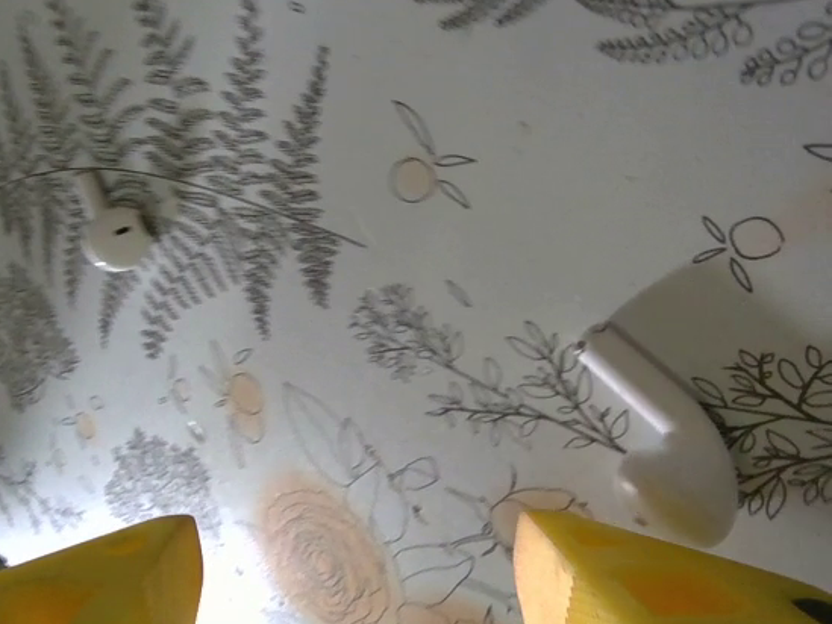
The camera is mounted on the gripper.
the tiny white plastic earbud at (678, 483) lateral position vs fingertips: right by 2 inches
